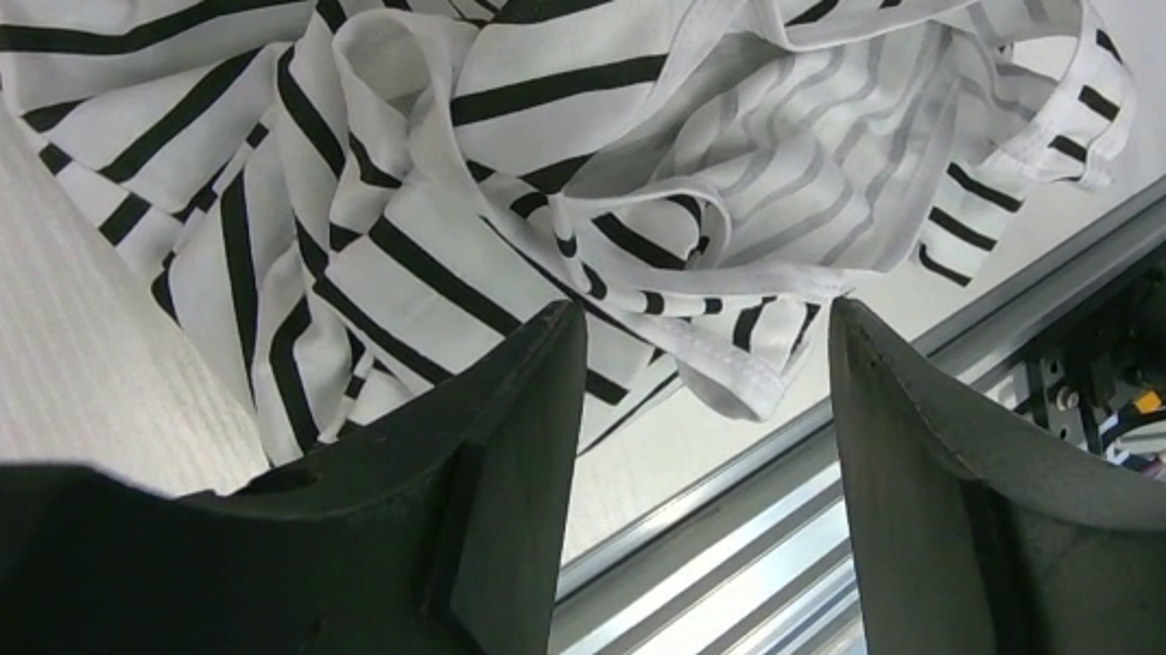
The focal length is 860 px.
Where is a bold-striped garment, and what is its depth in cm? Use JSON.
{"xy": [671, 77], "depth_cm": 18.6}
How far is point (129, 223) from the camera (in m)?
0.195
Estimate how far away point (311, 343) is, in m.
0.197
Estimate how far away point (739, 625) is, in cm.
34.9
